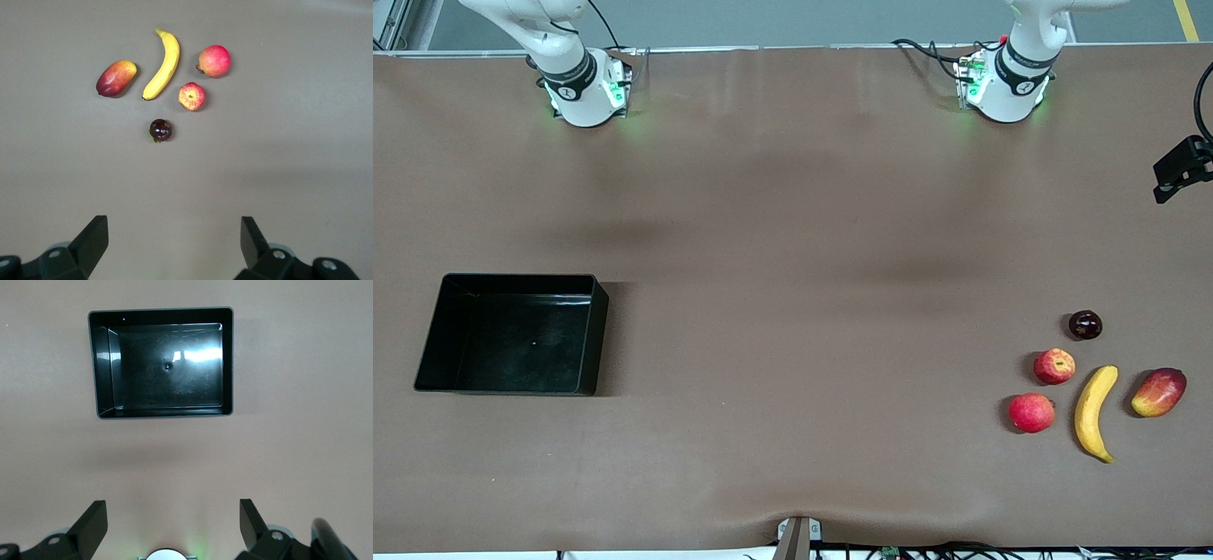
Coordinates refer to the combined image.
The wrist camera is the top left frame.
- Is the point at (11, 84) nearer to the camera than the apple located at (191, 96), or the other way round?
- the apple located at (191, 96)
- Is the point at (57, 204) nearer to the camera than the point at (282, 50), or the other way round?
- the point at (282, 50)
- I want to know how far the banana located at (163, 64) is from the camera.
- roughly 0.584 m
- How far does the point at (75, 71) lie from the point of view of this shot?
- roughly 0.640 m
- I want to know how far the point at (363, 50) is from the camera.
- roughly 0.579 m
